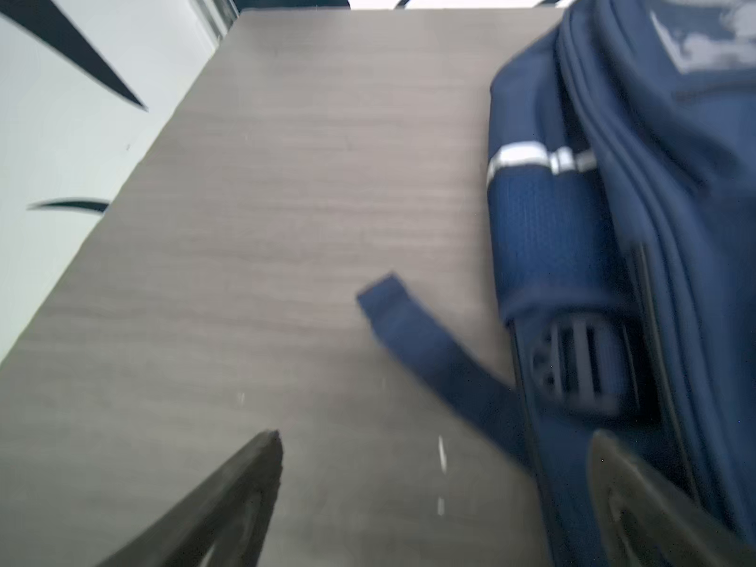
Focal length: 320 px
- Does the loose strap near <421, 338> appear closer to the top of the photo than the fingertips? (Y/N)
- Y
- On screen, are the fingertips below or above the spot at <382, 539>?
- above
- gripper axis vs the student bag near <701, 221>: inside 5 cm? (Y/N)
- N
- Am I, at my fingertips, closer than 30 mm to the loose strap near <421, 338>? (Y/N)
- N
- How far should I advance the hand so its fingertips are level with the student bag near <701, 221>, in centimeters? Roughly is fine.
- 5 cm
